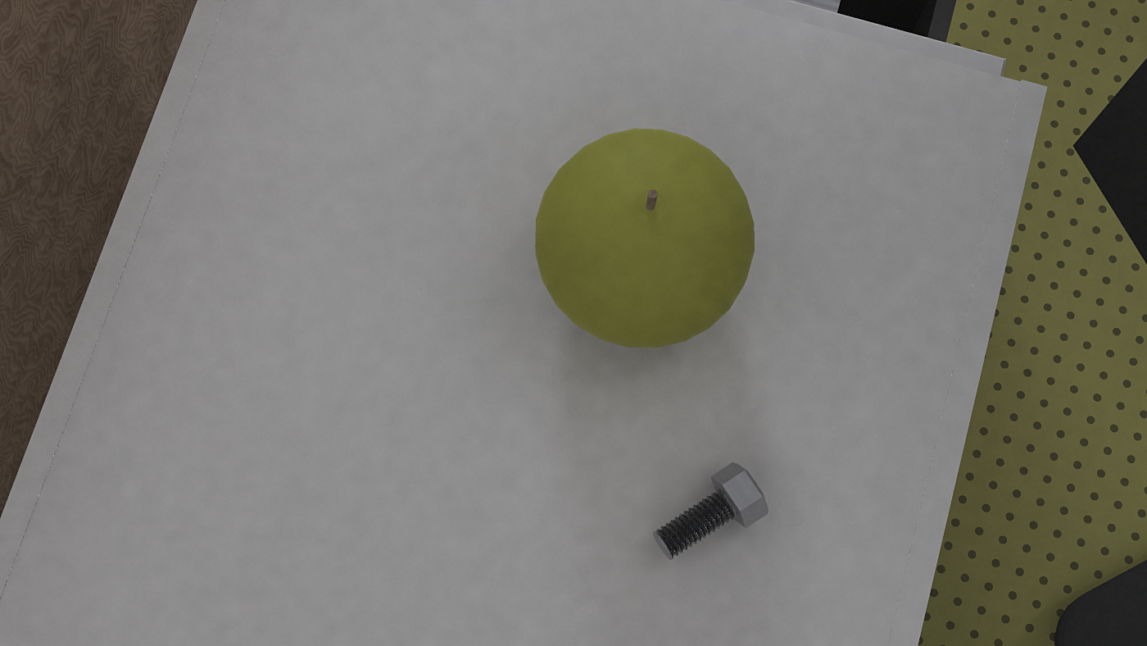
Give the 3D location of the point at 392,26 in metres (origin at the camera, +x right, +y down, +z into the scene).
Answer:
(-0.057, -0.094, 0.532)

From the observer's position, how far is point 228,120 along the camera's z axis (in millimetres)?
522

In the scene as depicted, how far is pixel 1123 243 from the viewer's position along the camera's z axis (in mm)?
799

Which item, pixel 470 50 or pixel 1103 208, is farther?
pixel 1103 208

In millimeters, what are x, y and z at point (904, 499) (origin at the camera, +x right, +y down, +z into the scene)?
(97, 52, 495)

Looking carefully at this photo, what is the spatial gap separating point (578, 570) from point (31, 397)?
1.051ft

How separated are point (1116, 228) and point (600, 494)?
0.407 metres

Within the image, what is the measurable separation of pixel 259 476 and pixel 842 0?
1.327ft

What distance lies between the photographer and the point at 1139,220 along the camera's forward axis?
66.4cm

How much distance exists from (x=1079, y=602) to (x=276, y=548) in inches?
16.02

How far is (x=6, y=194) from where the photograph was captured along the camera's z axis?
61.5 centimetres

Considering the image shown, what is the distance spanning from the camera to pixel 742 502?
479 mm

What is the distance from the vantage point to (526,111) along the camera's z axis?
0.525m

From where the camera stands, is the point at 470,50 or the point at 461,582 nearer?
the point at 461,582

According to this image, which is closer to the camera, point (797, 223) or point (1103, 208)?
point (797, 223)

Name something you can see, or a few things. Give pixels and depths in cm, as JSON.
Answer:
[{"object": "bolt", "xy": [714, 511], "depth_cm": 48.2}]

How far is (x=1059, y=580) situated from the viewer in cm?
75.7

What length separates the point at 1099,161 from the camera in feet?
2.207
